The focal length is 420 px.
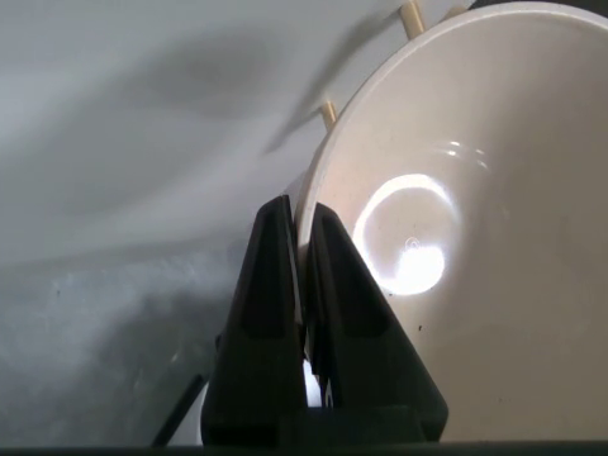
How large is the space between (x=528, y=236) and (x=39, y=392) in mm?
760

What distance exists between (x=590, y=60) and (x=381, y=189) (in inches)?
3.04

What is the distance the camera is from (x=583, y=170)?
16.7 centimetres

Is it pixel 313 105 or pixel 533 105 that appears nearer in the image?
pixel 533 105

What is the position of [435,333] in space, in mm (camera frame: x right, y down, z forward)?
(56, 45, 180)

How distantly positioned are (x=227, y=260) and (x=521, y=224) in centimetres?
70.8

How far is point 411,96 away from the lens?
146 millimetres

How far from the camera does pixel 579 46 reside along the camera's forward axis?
136mm

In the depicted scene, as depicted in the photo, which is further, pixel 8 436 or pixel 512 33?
pixel 8 436

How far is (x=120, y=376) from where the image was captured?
0.704 metres

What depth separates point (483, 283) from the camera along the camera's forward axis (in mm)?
183

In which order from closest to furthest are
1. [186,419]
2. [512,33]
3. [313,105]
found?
1. [512,33]
2. [313,105]
3. [186,419]

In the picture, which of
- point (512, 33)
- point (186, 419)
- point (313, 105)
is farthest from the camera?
point (186, 419)

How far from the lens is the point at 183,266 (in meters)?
0.796

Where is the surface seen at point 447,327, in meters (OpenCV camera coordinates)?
(0.061, 0.043, 0.181)

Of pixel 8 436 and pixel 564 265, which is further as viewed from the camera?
pixel 8 436

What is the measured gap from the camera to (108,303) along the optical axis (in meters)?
0.720

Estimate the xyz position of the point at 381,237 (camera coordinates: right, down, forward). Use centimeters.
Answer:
(3.1, 0.4, 17.2)

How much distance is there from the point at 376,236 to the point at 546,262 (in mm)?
72

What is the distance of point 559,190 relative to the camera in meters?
0.174

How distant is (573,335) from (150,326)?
71.2 cm

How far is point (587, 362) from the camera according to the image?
161 mm

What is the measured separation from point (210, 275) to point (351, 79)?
0.617m
